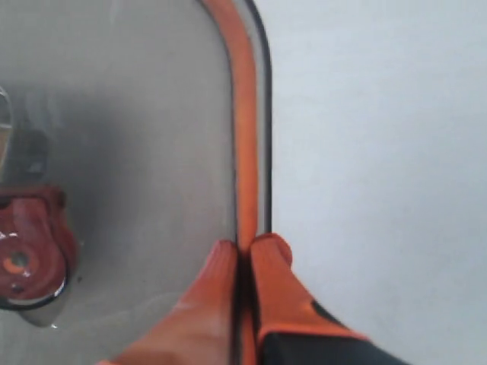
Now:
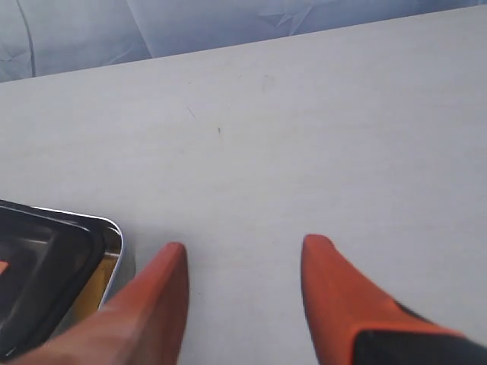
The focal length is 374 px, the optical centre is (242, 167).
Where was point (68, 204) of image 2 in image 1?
out of view
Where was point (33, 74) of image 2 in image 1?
out of view
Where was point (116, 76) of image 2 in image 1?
out of view
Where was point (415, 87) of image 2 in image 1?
out of view
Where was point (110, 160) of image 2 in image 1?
out of view
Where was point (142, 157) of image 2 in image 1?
out of view
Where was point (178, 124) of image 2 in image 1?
out of view
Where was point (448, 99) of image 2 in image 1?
out of view
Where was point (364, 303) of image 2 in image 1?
on the gripper
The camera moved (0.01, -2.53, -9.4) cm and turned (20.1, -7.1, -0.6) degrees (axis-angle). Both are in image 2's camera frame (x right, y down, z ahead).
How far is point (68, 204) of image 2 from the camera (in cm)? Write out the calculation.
Same point in image 1: out of view, so can't triangulate
Depth by eye ≈ 47.6 cm
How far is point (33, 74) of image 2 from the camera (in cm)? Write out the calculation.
Same point in image 1: out of view, so can't triangulate
Depth by eye ≈ 73.7 cm
